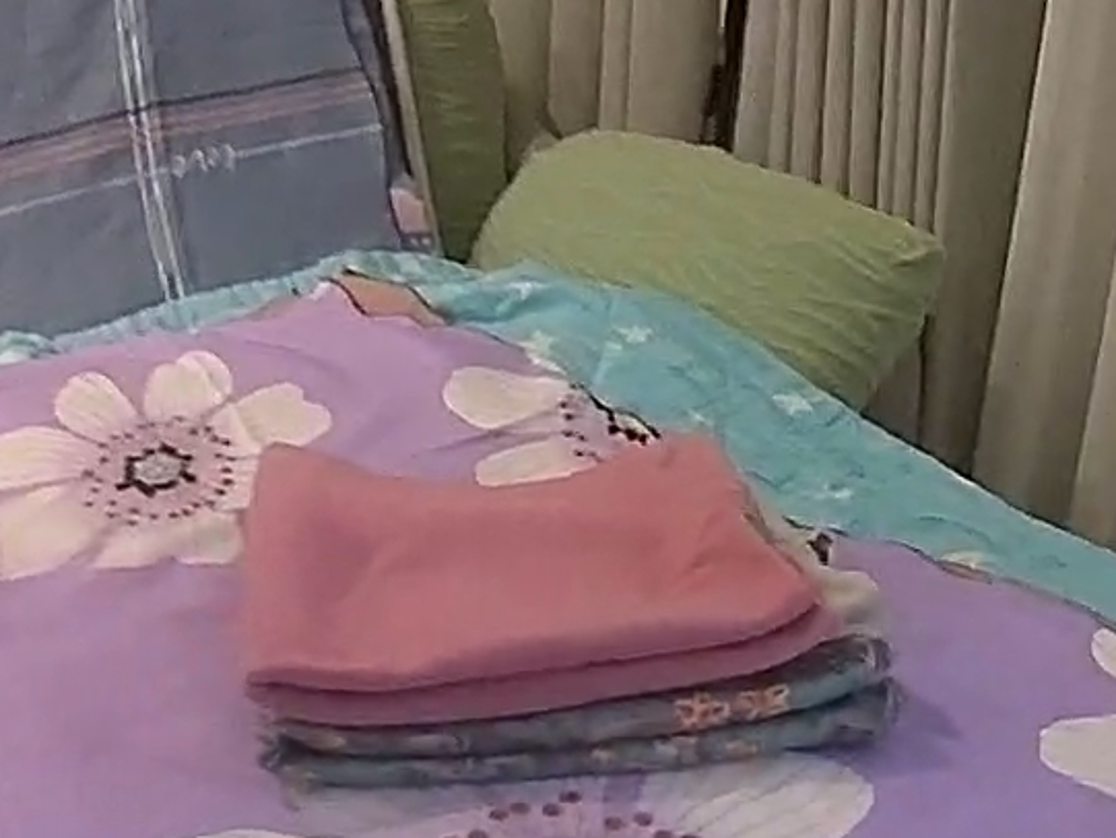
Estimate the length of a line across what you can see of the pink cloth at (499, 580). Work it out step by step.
True size ~ 19.1 cm
Edge pixels: (243, 587), (804, 572)
Apparent size = sqrt((804 - 243)**2 + (587 - 572)**2) = 561 px
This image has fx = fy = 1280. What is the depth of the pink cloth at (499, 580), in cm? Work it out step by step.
Depth = focal length * true size / apparent size = 1280 * 19.1 / 561 = 43.6 cm
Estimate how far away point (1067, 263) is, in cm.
103.3
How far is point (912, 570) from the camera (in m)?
0.58
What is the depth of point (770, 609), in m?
0.41
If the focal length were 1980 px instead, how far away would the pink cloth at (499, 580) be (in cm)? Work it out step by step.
Depth = focal length * true size / apparent size = 1980 * 19.1 / 561 = 67.4 cm
